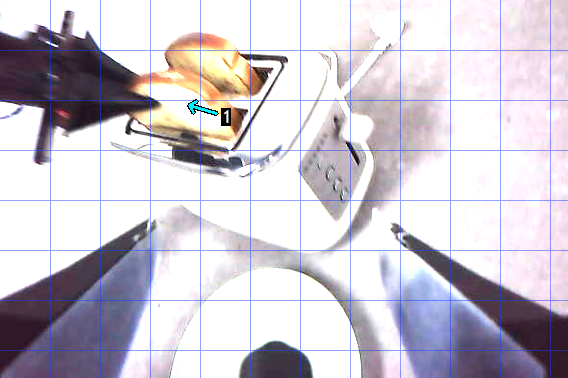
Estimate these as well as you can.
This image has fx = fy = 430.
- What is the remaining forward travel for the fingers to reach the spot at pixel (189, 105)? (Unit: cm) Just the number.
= 25.4
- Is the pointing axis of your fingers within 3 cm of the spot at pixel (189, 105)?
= No.
